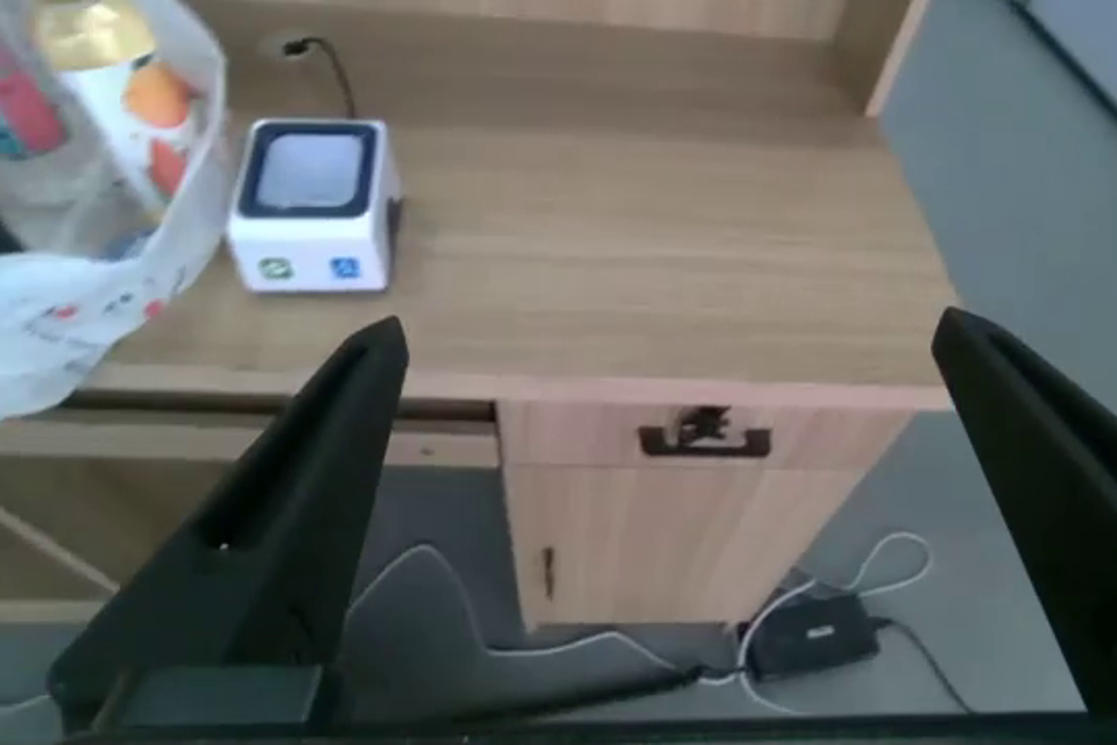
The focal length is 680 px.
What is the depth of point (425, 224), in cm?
52.4
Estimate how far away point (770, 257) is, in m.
0.549
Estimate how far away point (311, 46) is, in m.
0.623
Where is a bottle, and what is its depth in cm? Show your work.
Location: (94, 38)
Edge pixels: (92, 113), (166, 64)
Size in the image = √((166 - 92)² + (113 - 64)²) = 89 px
True size ≈ 5.7 cm
Distance from the camera = focal length · true size / size in the image = 680 · 5.7 / 89 = 43.6 cm
